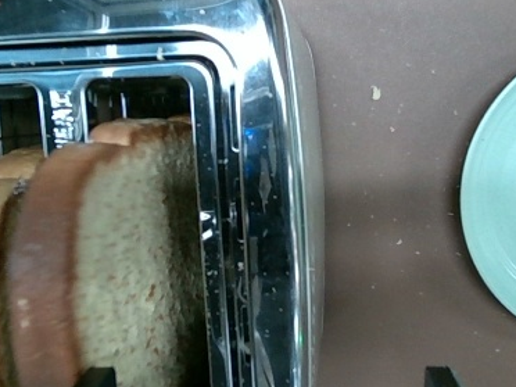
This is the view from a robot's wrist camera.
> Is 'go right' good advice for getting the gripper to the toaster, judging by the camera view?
No
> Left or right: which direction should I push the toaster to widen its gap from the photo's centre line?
Left
